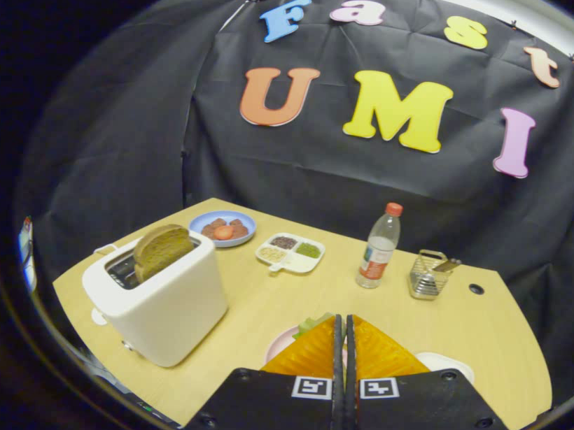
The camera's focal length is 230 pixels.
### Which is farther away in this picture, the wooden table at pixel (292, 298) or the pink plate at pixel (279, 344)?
The farther one is the wooden table.

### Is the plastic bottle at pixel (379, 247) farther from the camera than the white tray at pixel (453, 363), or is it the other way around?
The plastic bottle sits farther back.

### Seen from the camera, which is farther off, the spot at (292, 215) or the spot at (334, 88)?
The farther one is the spot at (292, 215).

